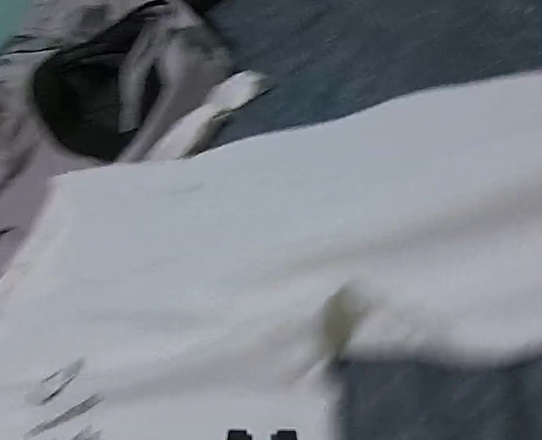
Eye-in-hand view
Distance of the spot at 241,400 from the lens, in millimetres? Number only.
186
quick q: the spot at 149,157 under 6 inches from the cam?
No.
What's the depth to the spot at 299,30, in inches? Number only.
17.6
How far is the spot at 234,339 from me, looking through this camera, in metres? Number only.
0.209
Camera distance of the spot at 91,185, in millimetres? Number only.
371
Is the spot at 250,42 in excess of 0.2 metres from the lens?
Yes.
